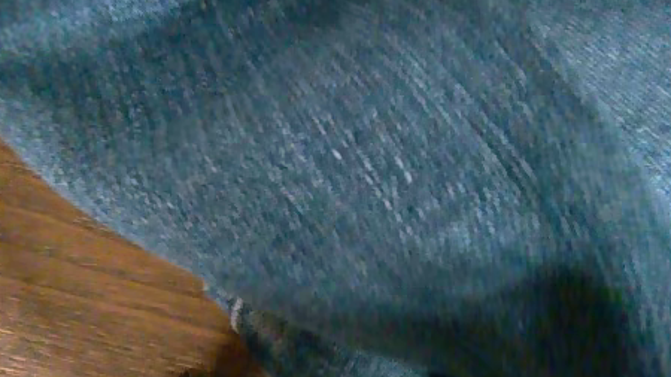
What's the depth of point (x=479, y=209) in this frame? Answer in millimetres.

103

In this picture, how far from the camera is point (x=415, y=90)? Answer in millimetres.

108

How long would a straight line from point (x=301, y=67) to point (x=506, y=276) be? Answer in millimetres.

62

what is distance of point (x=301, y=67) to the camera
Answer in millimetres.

107

